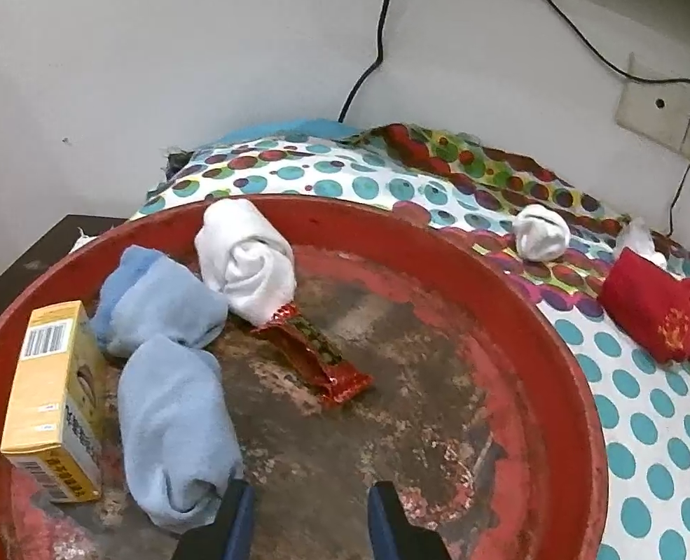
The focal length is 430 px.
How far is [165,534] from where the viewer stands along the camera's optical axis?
14.7cm

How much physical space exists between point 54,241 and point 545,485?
0.717 m

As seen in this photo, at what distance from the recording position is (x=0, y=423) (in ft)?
0.553

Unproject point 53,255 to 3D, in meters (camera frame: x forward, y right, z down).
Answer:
(0.555, -0.442, -0.062)

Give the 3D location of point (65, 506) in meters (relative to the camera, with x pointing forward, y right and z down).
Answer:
(0.149, -0.131, 0.099)

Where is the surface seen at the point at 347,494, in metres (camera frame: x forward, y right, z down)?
(0.173, 0.002, 0.094)

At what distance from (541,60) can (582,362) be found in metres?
0.307

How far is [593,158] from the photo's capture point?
0.408 m

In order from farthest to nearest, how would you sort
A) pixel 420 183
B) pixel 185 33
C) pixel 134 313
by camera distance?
pixel 185 33, pixel 420 183, pixel 134 313

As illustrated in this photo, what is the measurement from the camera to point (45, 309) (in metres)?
0.180

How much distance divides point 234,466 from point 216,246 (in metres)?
0.143

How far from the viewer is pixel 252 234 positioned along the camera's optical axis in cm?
23.9

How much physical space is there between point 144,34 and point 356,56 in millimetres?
270

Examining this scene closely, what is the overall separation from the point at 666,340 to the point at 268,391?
0.278 metres

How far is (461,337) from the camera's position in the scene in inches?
10.16

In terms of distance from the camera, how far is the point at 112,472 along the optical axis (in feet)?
0.548

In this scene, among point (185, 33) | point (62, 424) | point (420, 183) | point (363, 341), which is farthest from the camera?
point (185, 33)

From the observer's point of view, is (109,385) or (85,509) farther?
(109,385)

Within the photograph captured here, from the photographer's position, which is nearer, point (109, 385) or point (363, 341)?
point (109, 385)

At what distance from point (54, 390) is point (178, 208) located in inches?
6.60

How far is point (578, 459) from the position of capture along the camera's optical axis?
0.538 ft

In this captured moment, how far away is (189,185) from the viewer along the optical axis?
1.184 feet
